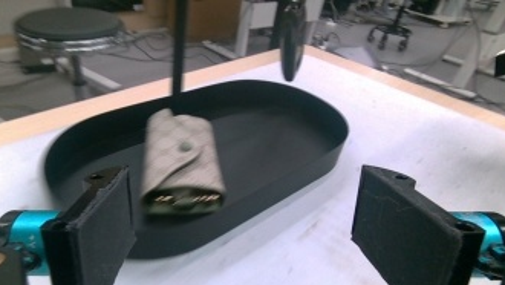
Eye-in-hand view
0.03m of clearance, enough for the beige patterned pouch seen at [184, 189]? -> No.
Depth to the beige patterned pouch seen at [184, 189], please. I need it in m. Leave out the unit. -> 0.236
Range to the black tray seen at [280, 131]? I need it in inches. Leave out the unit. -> 14.6
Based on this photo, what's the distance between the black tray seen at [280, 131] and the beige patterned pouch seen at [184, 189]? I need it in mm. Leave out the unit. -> 176
